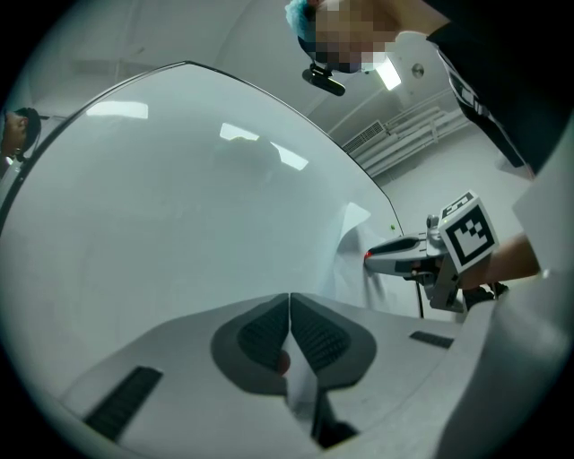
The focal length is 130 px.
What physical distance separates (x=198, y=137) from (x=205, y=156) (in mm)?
28

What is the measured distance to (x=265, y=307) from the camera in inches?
3.24

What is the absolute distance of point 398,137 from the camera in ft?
3.982

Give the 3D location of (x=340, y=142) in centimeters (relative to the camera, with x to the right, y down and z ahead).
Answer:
(81.0, -133.0, 178.2)

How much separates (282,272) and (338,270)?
0.280 feet

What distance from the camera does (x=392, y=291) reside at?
0.849ft

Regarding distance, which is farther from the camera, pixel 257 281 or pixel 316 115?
pixel 316 115

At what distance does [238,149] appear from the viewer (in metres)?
0.133

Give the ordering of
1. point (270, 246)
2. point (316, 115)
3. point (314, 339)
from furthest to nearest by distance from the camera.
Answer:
point (316, 115) > point (270, 246) > point (314, 339)

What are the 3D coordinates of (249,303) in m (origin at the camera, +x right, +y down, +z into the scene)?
(-0.026, 0.053, 0.086)

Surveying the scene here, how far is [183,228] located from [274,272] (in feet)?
0.257

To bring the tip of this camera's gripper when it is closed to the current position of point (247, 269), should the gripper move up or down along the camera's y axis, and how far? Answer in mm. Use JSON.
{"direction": "up", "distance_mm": 22}

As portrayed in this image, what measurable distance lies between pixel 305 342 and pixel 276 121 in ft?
1.013

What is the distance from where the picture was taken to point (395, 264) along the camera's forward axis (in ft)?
0.544

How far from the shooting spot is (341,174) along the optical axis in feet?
0.944

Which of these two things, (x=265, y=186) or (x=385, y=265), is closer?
(x=265, y=186)

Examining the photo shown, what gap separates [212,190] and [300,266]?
0.345ft

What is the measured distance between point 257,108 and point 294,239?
0.235 m

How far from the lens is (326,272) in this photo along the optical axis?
148mm

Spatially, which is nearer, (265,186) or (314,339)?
(314,339)

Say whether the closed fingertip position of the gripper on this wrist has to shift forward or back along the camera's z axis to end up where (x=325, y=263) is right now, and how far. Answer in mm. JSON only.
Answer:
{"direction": "forward", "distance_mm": 42}

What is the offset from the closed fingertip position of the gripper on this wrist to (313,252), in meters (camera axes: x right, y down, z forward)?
(0.021, -0.027, 0.037)

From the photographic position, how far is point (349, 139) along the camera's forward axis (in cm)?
167.8

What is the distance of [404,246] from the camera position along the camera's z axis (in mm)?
198

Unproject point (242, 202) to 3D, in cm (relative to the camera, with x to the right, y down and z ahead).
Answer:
(-4.0, -2.4, 11.6)

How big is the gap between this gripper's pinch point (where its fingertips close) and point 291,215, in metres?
0.077

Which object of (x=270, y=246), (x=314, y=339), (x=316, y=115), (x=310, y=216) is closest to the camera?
(x=314, y=339)
